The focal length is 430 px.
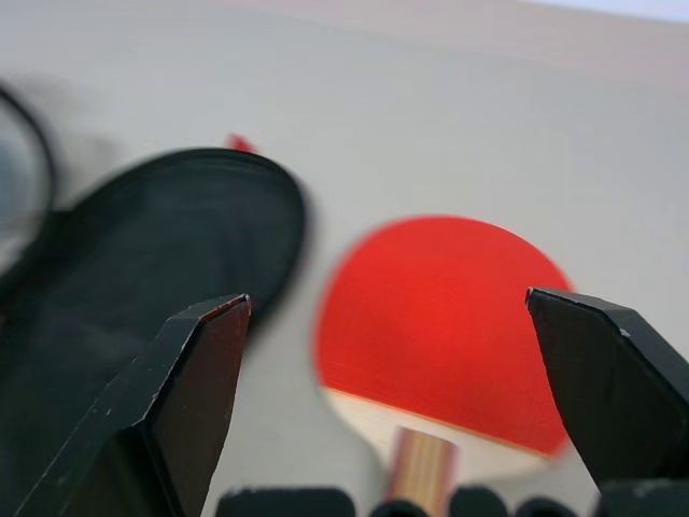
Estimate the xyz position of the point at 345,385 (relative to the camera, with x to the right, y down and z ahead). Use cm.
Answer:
(0.3, 6.3, 20.9)

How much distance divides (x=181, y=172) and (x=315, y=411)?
0.669 feet

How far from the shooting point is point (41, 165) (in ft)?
0.95

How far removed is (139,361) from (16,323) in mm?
231

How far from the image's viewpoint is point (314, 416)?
21.0cm

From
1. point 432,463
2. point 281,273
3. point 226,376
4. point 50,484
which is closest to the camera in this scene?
point 50,484

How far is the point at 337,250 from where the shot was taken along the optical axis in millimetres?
275

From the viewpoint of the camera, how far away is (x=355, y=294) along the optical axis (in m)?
0.24

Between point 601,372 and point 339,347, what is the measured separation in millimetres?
157

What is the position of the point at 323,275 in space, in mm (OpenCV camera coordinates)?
(-10, 11, 262)

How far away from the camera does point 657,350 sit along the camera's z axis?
0.220 feet

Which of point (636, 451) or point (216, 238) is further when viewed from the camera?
point (216, 238)

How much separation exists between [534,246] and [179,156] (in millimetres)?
264

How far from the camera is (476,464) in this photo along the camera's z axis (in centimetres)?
19.0

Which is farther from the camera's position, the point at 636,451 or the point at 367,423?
the point at 367,423

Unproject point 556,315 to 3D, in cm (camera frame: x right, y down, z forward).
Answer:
(4.7, 1.2, 9.1)

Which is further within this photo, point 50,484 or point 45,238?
point 45,238

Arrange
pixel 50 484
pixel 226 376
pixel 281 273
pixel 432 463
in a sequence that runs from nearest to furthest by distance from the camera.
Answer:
pixel 50 484
pixel 226 376
pixel 432 463
pixel 281 273

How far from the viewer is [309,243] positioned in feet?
0.91

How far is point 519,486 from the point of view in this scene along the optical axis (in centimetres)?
18.5

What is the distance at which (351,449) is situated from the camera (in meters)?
0.20

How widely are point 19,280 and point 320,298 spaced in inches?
7.23

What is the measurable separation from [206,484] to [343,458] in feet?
0.45
